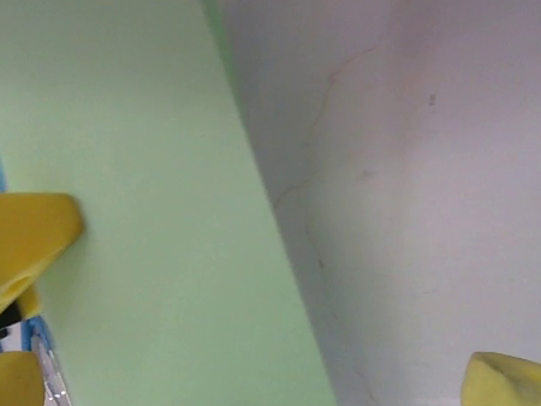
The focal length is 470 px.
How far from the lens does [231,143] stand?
0.148 m

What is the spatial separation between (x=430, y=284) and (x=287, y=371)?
0.061 metres

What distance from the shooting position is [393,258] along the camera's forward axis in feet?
0.583

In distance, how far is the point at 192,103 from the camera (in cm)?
15.0

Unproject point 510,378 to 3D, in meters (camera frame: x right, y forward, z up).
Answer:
(0.040, 0.080, -0.029)

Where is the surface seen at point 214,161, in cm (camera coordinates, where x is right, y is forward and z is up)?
(-1.8, 14.9, 1.3)

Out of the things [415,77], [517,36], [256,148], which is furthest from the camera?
[256,148]

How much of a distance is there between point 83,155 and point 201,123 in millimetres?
41

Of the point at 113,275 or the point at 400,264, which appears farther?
the point at 400,264

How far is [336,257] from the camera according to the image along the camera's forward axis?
0.644ft

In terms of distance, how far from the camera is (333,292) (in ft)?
0.655

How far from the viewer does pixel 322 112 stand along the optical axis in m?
0.191

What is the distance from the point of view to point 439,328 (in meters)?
0.168

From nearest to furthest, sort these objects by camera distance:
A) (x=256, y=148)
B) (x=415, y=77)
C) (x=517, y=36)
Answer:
(x=517, y=36)
(x=415, y=77)
(x=256, y=148)

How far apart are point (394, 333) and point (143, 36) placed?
0.459 ft

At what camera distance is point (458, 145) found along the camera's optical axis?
0.510 ft

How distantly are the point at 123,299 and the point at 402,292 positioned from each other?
0.100 m

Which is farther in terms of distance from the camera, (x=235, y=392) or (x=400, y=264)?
(x=400, y=264)

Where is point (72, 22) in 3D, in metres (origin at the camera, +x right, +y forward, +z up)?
(-0.066, 0.153, 0.060)

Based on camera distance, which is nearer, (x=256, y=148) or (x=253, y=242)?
(x=253, y=242)

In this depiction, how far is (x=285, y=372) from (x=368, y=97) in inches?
3.98

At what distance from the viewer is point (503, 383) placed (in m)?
0.082

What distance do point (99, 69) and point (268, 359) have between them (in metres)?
0.109
